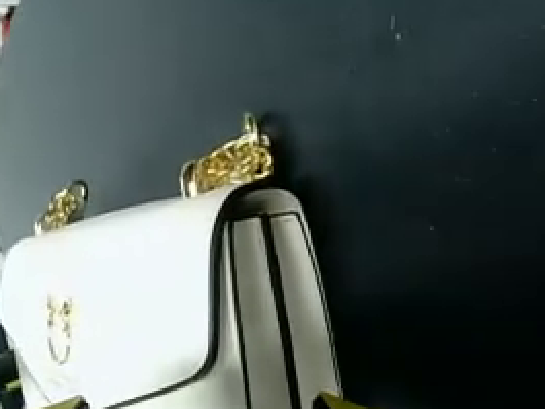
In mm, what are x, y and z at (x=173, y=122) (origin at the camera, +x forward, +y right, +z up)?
(222, -51, 44)

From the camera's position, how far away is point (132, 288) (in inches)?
5.48

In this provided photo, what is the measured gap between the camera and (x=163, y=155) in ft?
0.757

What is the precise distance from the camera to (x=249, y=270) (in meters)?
0.137

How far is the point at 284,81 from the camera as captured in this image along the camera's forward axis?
0.167 m

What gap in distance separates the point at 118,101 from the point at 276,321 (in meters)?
0.190

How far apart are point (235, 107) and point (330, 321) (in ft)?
0.322

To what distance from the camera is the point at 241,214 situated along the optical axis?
0.141 meters

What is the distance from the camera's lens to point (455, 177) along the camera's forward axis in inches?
4.86

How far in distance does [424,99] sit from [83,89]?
0.265m

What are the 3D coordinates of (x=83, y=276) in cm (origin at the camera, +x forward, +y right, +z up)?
(16.2, -7.6, -2.9)

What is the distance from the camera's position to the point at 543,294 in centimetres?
10.5

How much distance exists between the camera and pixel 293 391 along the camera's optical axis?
13.9cm

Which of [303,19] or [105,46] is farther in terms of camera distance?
[105,46]

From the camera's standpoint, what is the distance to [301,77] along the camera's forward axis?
16.1 centimetres

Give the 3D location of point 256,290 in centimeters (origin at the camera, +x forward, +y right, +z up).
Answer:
(13.7, -0.5, -2.8)

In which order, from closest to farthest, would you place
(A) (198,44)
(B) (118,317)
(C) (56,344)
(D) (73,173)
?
(B) (118,317) < (C) (56,344) < (A) (198,44) < (D) (73,173)

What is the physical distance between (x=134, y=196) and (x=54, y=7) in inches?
9.19

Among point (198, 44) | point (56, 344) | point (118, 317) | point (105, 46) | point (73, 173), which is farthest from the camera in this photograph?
point (73, 173)

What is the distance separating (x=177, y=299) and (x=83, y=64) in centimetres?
25.1

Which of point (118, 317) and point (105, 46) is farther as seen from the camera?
point (105, 46)

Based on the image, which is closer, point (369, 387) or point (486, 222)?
point (486, 222)

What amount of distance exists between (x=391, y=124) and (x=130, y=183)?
17.7cm
